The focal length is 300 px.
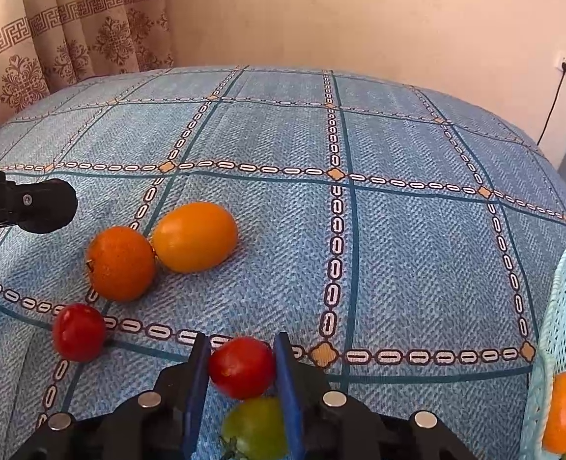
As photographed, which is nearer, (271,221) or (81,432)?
(81,432)

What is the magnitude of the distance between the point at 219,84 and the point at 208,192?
20.9 cm

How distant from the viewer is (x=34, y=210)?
11.2 cm

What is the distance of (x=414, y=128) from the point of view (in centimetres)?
27.5

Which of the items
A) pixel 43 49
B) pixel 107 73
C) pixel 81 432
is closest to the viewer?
pixel 81 432

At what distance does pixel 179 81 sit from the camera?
0.35m

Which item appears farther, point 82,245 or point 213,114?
point 213,114

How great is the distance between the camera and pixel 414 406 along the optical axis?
10.9 centimetres

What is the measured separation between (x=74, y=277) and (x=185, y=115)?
0.629ft

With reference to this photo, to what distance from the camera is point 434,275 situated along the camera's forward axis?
0.16 m

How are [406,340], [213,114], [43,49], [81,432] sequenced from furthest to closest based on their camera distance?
[43,49], [213,114], [406,340], [81,432]

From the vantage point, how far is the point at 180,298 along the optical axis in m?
0.14

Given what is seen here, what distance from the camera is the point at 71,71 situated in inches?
18.19

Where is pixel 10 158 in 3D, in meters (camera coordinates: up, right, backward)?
(0.095, -0.301, -0.231)

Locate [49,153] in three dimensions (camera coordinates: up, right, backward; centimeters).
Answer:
(8.6, -22.9, -23.1)

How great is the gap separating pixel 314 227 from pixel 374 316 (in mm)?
63

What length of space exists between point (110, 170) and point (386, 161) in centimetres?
22.0

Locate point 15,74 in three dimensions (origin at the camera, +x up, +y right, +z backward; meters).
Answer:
(0.312, -0.466, -0.333)

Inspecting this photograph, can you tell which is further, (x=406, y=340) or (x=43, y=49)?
(x=43, y=49)

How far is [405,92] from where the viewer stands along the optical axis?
35.5cm

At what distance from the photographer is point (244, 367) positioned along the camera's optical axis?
0.310 ft

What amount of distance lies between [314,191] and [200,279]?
9.4cm

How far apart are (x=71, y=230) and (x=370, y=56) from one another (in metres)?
1.03
